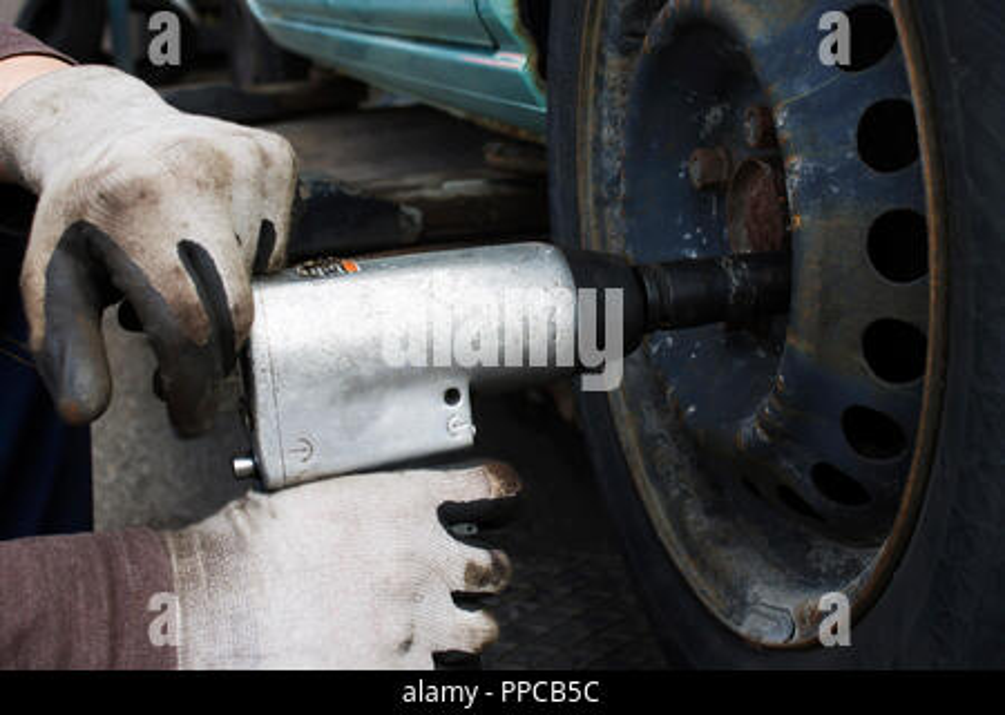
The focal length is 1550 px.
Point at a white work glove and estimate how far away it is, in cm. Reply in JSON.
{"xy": [342, 573], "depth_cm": 74.0}
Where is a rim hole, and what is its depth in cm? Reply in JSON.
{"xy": [887, 137], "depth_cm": 77.7}
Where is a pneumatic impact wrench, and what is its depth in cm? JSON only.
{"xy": [458, 342], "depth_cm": 78.2}
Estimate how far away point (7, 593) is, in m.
0.709
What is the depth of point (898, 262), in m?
0.783
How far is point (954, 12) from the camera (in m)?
0.668
